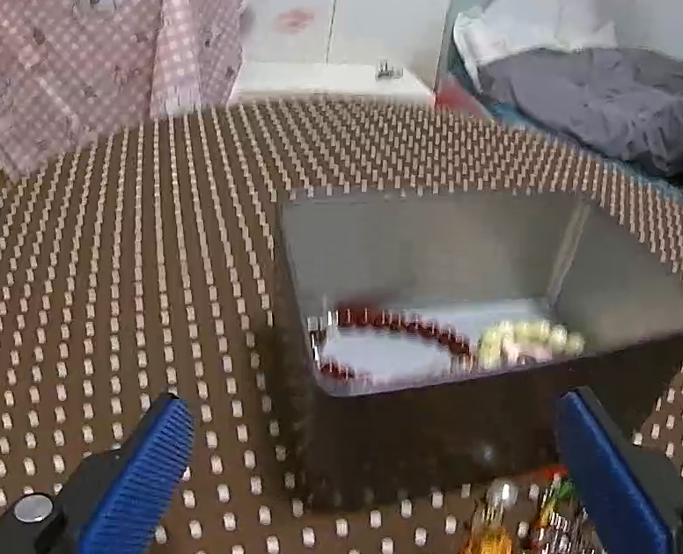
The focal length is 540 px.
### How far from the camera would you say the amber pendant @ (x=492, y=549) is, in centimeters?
15.4

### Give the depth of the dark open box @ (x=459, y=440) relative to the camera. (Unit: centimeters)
15.5

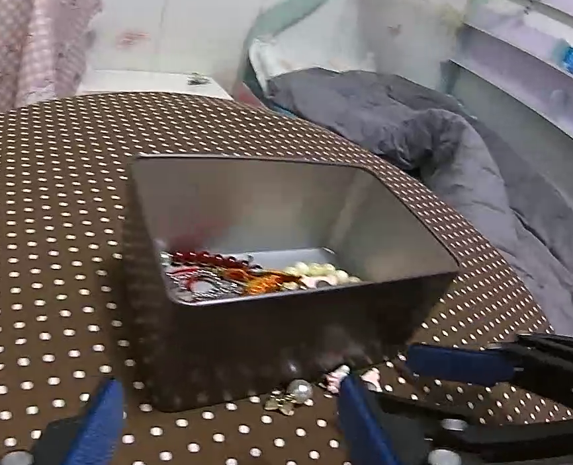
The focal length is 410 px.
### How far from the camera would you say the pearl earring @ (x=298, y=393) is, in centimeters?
16.9

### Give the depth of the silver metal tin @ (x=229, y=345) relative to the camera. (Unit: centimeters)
13.5

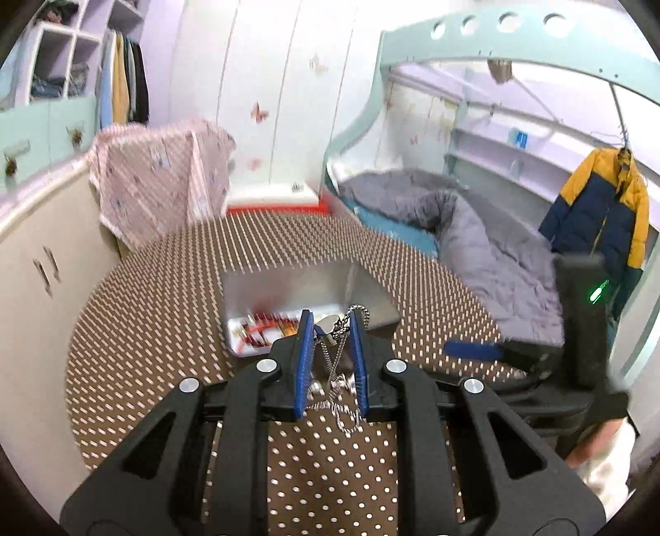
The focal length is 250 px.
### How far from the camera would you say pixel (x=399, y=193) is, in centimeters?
138.9

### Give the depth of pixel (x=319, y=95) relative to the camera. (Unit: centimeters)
144.3

